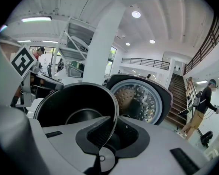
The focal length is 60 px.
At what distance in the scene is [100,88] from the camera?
0.162 metres

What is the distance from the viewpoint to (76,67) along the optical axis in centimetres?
79.2

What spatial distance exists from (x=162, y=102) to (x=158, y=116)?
0.057 meters

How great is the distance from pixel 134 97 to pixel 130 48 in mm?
7451

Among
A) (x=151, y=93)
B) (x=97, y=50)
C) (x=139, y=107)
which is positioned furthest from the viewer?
(x=97, y=50)

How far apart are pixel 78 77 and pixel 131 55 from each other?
22.040 feet

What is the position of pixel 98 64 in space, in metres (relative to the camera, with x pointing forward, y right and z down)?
(0.720, -0.141, -0.306)

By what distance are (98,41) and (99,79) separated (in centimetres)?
52.0

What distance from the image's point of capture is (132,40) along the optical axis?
4.691 m

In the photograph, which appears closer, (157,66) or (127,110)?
(127,110)

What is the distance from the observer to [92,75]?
719 mm

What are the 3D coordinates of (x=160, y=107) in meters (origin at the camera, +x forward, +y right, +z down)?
(0.134, 0.167, 0.066)

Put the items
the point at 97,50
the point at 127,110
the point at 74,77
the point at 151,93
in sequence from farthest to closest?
1. the point at 74,77
2. the point at 97,50
3. the point at 127,110
4. the point at 151,93

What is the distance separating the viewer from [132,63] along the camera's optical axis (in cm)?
579.1

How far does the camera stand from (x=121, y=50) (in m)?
6.153

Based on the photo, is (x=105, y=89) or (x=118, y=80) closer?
(x=105, y=89)

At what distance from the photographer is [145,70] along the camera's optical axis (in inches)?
191.07

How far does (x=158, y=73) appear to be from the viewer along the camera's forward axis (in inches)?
153.22

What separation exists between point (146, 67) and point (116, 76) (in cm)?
610.3

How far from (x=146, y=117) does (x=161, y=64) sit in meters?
6.211

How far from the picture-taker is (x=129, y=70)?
623.4 centimetres

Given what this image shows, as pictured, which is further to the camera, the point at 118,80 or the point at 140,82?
the point at 118,80

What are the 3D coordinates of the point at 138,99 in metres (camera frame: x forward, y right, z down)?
(0.185, 0.104, 0.045)
